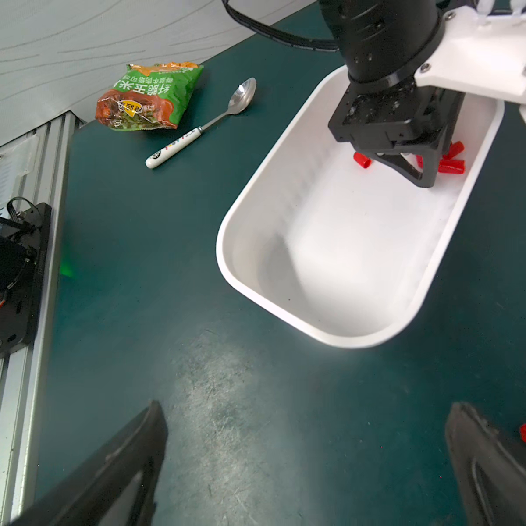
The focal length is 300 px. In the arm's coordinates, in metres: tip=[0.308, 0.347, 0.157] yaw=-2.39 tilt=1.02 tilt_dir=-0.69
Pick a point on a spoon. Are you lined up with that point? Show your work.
Spoon: pixel (201, 130)
Spot straight below the gripper: (342, 438)
Gap right in the picture: about -0.178 m
Gap up in the picture: about 0.354 m
Picture right, in the arm's axes = (cos(yaw), sin(yaw)) = (cos(-2.39), sin(-2.39)) = (-0.731, -0.683)
Picture up, in the arm's axes = (-sin(yaw), cos(yaw)) = (0.683, -0.731)
Move = gap right * picture right + gap up * picture up = -0.178 * (-0.731, -0.683) + 0.354 * (0.683, -0.731) = (0.372, -0.137) m
Target = tip + move = (0.308, 0.347) + (0.372, -0.137) = (0.680, 0.210) m
Distance to move = sqrt(0.372^2 + (-0.137)^2) = 0.396 m
Lined up (within 0.02 m)? 0.396 >= 0.02, so no
